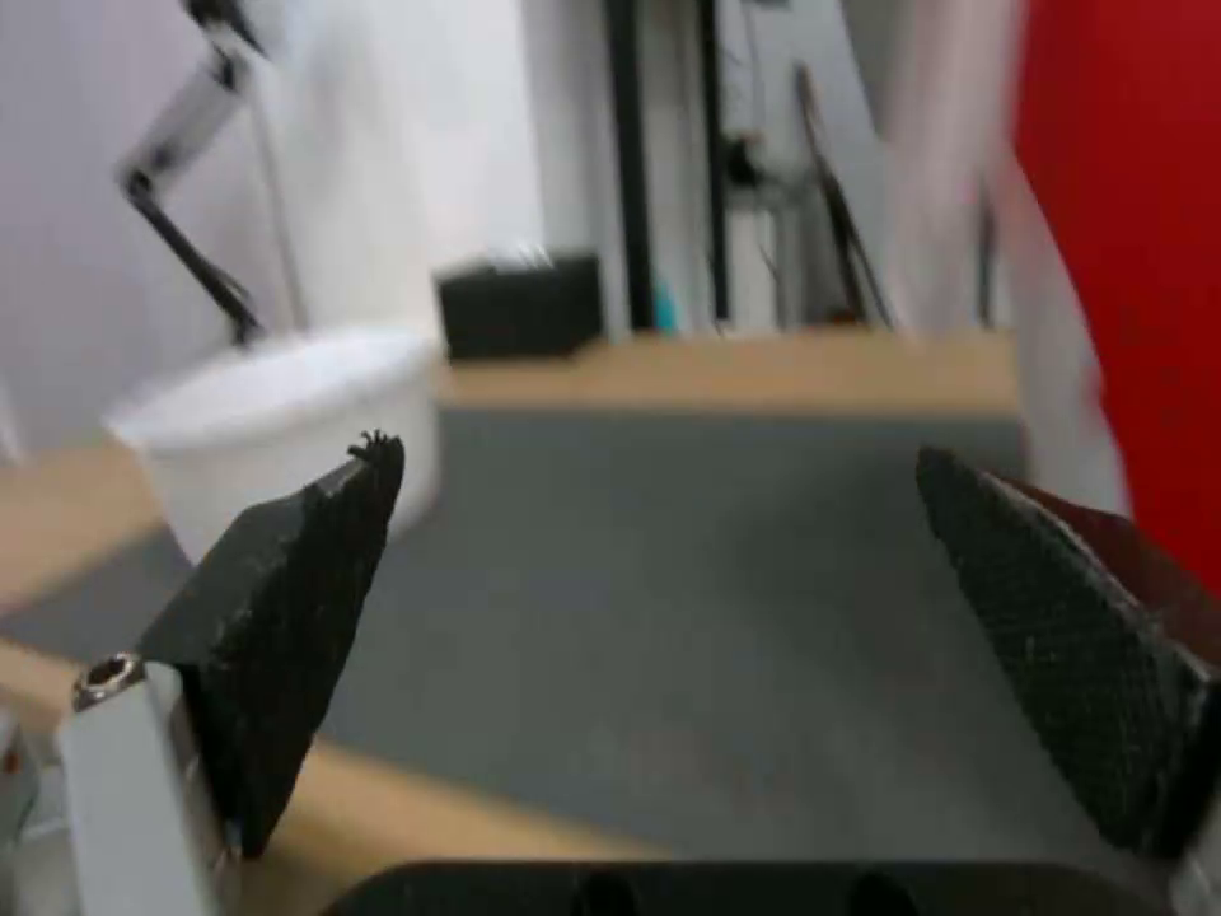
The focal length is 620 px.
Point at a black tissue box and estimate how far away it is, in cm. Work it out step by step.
Location: (541, 309)
Endpoints: (443, 316), (600, 301)
Span in the image = √((600 − 443)² + (316 − 301)²) = 158 px
True span ≈ 21.7 cm
Distance from the camera = focal length × true span ÷ span in the image = 620 × 21.7 ÷ 158 = 85.2 cm
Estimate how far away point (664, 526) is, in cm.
42.2
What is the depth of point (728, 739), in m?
0.266
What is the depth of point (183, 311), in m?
1.096
